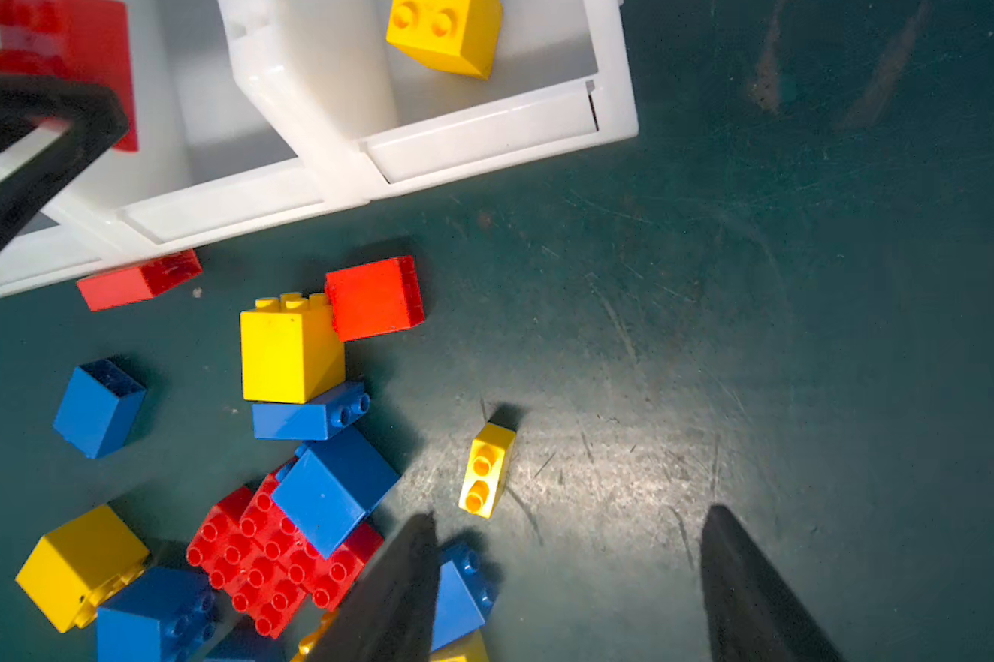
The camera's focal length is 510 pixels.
> After rotating the photo 90 degrees counterclockwise, is the yellow brick at [92, 555] lower or higher than the blue cube at [342, 477]?
Lower
> Which way must the camera pan, left or right, for the blue brick at [157, 621] to arrive at the middle of the frame?
Left
> Reading the photo as a north-up map, which of the blue brick at [157, 621] or the blue cube at [342, 477] would you reach first when walking in from its northern edge?
The blue cube
> To get the blue brick at [157, 621] out of the picture by the shortest sideways route, do I slide it right or left?
Left
> Suppose the arm on whichever side of the frame is closer handles the blue cube at [342, 477]. Is that the left-side arm?
Yes
